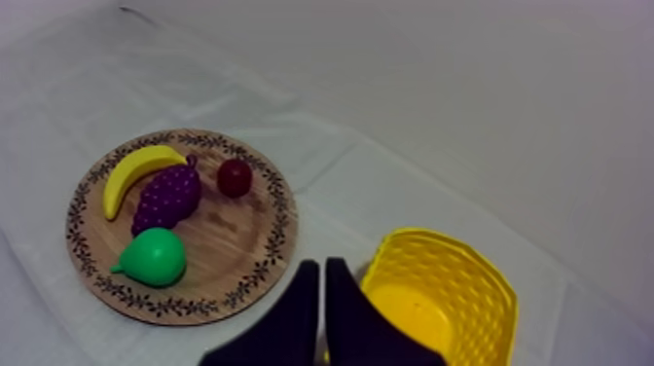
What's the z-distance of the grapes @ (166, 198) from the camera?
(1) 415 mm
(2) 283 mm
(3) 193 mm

(1) 415 mm

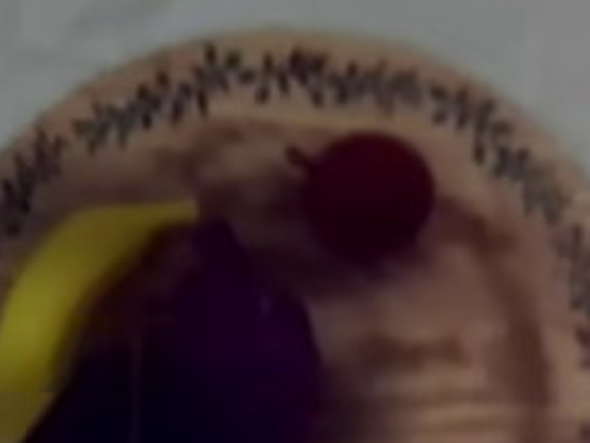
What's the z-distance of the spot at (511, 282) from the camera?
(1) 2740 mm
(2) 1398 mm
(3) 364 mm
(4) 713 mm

(3) 364 mm

